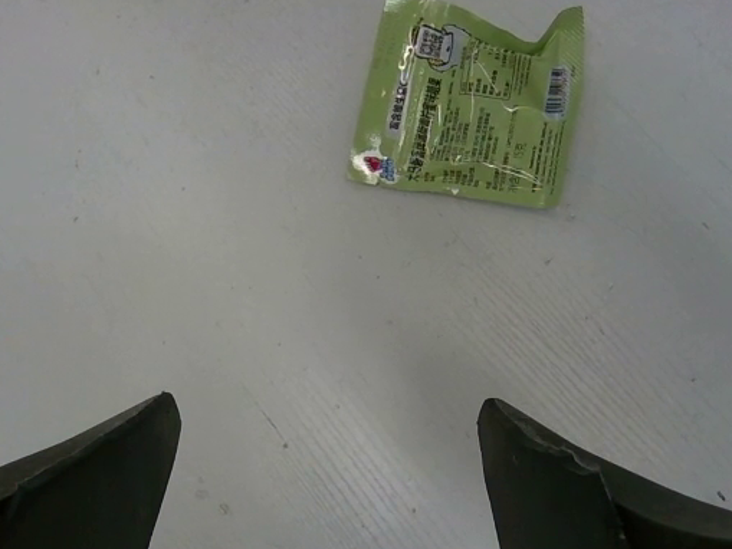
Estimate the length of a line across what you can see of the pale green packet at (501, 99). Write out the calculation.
Real size ≈ 10.1 cm
Opposite edges: (368, 82), (577, 110)
Size in the image = sqrt((577 - 368)^2 + (110 - 82)^2) = 211 px
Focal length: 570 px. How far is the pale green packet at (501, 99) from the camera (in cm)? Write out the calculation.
Distance from the camera = focal length * real size / size in the image = 570 * 10.1 / 211 = 27.3 cm
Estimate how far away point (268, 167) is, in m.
0.302
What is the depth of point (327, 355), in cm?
28.9
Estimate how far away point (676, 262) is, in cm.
25.1
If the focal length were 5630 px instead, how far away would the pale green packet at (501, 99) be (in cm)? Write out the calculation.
Distance from the camera = focal length * real size / size in the image = 5630 * 10.1 / 211 = 269.5 cm
